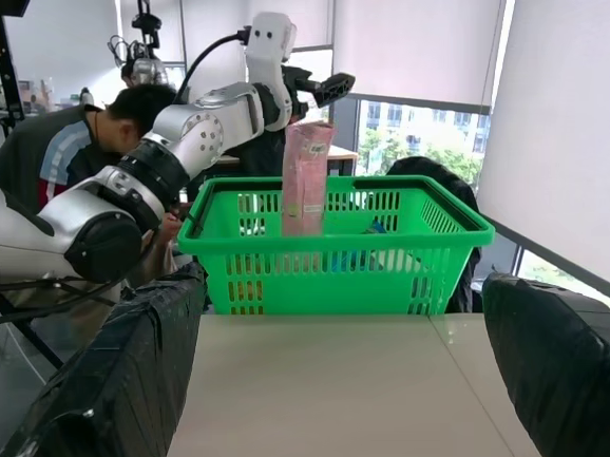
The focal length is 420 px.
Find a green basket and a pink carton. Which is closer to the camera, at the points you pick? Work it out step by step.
Green basket: pixel (404, 269), depth ≈ 54.5 cm
Pink carton: pixel (308, 139), depth ≈ 46.0 cm
Depths: 46.0 < 54.5
Closer: pink carton
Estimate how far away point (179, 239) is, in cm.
46.0
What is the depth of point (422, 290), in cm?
55.7
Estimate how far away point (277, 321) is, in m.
0.549
